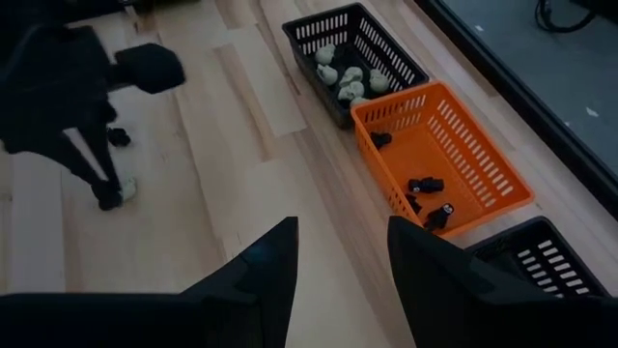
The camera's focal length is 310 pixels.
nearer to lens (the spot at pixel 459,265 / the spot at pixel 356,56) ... The spot at pixel 459,265.
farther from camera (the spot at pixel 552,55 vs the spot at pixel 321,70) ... The spot at pixel 552,55.
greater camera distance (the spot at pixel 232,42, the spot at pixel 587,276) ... The spot at pixel 232,42.
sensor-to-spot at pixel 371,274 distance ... 30 centimetres.
